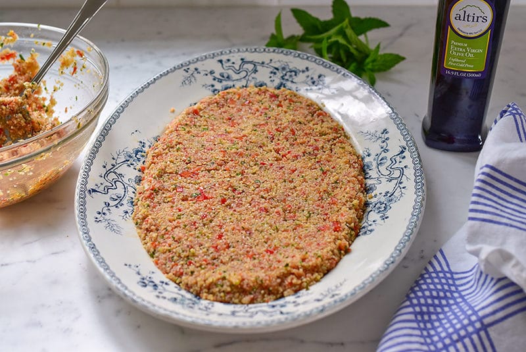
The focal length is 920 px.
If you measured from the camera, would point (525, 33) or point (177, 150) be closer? point (177, 150)
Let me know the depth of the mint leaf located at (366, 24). approximately 1048mm
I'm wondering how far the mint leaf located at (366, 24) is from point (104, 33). approximately 325mm
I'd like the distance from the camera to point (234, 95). approximately 980mm
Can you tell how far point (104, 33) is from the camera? approximately 1138mm
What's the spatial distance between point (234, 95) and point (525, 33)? approximately 373mm
